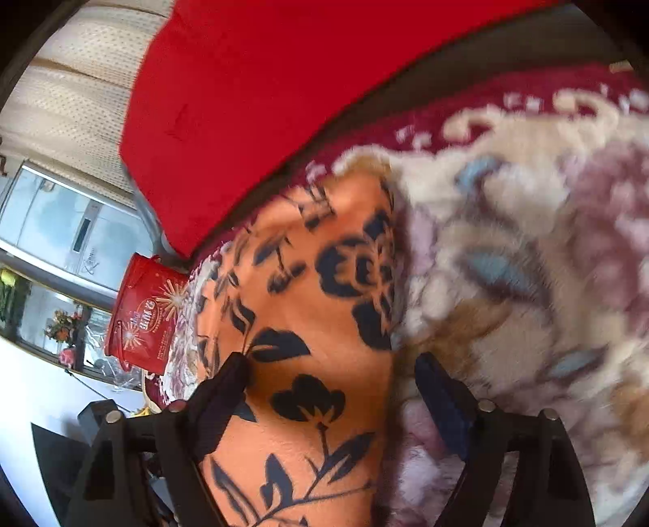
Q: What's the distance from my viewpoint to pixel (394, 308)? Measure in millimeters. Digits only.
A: 133
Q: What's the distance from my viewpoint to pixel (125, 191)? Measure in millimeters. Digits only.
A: 914
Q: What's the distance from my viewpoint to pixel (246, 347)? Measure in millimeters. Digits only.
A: 123
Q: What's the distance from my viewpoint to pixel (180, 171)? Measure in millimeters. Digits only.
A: 456
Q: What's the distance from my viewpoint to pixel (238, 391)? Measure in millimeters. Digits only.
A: 97
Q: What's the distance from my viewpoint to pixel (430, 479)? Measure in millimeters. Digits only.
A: 83
